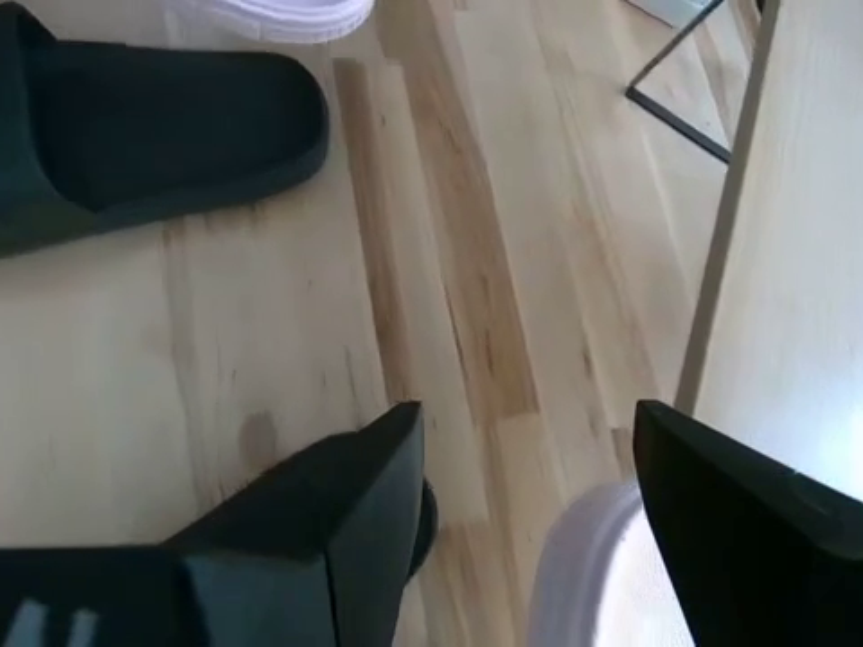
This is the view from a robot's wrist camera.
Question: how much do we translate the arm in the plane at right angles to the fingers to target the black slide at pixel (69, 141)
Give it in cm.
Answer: Roughly 19.0 cm to the left and 4.3 cm up.

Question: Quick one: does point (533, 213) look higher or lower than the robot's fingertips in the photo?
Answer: In the photo, point (533, 213) appears higher than the robot's fingertips.

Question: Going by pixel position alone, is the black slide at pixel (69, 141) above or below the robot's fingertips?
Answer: In the camera image, the black slide at pixel (69, 141) is above the robot's fingertips.

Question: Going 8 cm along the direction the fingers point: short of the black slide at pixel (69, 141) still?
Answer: yes

